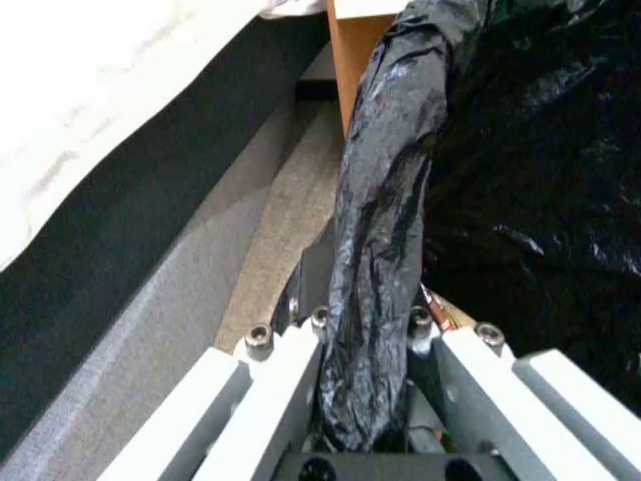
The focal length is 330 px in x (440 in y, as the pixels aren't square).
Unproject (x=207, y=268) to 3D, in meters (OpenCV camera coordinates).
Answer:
(-0.180, 0.033, 0.518)

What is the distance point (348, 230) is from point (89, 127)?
277 millimetres

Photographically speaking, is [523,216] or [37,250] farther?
[37,250]

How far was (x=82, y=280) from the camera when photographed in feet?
1.044

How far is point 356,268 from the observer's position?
9.4 centimetres

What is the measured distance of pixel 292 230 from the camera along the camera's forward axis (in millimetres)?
681

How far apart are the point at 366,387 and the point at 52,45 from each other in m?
0.281

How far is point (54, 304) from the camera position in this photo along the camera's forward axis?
0.298 meters

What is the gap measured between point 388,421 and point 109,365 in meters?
0.375

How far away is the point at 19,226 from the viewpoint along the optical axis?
0.239 meters

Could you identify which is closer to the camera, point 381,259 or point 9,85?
point 381,259

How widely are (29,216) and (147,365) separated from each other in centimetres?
21.0

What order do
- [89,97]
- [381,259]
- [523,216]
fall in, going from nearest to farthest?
[381,259] < [523,216] < [89,97]

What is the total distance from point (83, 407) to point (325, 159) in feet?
1.994

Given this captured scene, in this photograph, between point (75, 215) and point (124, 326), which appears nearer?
point (75, 215)

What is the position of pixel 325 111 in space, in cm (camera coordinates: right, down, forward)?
(1.7, -28.3, 95.2)

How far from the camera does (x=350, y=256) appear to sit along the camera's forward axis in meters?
0.094

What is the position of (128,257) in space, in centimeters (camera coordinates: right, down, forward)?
(-21.6, 1.5, 36.4)

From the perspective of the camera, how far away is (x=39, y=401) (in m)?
0.304

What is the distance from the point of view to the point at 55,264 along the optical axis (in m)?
0.289

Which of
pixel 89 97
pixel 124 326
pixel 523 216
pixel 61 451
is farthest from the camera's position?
pixel 124 326

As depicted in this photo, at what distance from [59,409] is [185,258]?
19.0cm

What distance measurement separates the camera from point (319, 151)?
2.726 feet
